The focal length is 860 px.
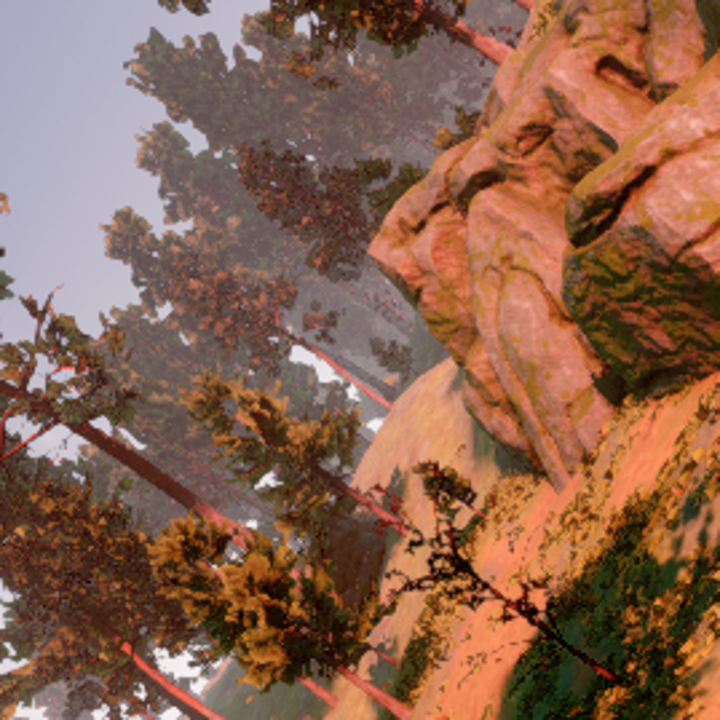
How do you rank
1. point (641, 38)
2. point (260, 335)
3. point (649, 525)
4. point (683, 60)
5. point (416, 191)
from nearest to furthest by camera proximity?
point (649, 525) → point (683, 60) → point (641, 38) → point (416, 191) → point (260, 335)

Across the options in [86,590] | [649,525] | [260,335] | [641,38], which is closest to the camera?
[649,525]

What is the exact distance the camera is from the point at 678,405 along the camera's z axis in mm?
21192

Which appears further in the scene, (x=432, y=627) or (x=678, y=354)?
(x=432, y=627)

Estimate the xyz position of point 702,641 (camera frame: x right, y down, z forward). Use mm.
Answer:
(5246, 4314, 12378)

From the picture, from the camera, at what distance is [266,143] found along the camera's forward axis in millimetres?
72366

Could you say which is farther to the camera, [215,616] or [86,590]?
[86,590]

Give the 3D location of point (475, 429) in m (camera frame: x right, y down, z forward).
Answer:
(6.29, 4.14, 46.69)

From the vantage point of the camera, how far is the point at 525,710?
18.6m

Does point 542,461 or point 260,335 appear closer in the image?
point 542,461

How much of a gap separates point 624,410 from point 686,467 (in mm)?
7184

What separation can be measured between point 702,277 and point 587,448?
8.13 m

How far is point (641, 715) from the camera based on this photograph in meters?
12.3

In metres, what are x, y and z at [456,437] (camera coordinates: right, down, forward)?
(6.13, 5.31, 54.15)

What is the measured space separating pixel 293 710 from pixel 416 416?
24.9m

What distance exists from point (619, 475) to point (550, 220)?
11.2m

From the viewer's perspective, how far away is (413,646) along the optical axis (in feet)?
112

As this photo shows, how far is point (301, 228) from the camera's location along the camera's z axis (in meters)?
70.7

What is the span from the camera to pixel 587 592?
1828 centimetres

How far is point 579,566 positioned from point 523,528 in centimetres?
924

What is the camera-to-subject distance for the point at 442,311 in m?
35.9

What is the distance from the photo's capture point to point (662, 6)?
28.9 m

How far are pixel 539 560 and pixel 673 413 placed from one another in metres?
6.17
